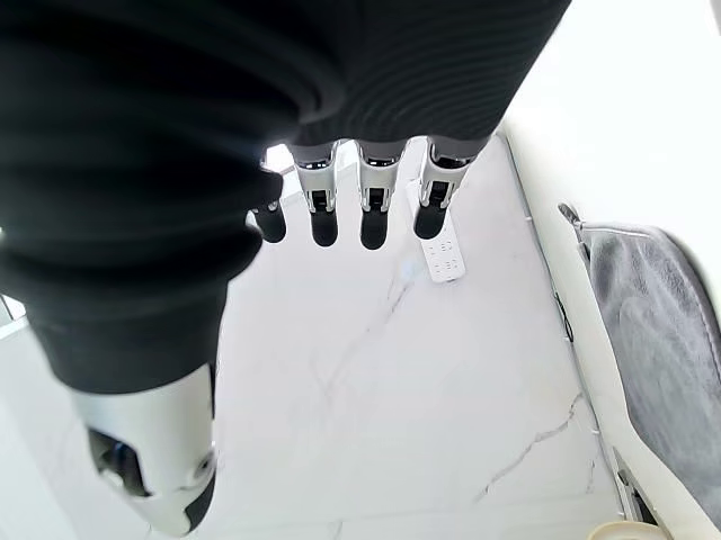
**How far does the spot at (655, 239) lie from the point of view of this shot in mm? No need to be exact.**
~293 millimetres

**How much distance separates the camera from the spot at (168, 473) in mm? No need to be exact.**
~77 millimetres

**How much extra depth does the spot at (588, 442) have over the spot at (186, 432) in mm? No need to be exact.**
~688 millimetres

